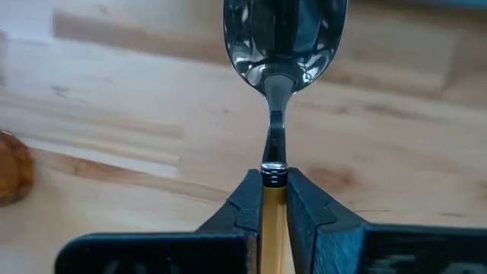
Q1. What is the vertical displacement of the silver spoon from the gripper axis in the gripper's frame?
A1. 6.0 centimetres up in the tool frame.

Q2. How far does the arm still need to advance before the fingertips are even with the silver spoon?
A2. 1.0 centimetres in the pointing direction.

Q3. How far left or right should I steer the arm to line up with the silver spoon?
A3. Maybe 0.4 centimetres to the right.

